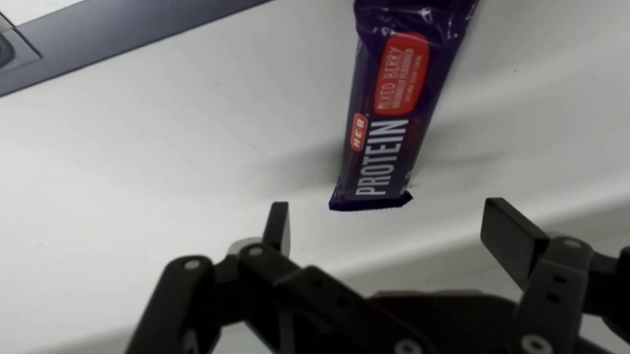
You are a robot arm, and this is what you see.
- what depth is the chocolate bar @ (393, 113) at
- 0.15 m from the camera.
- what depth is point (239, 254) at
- 0.11 m from the camera.
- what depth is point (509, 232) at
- 0.13 m from the camera.
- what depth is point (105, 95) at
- 0.14 m from the camera.
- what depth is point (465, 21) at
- 0.12 m from the camera.
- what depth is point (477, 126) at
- 0.19 m from the camera.
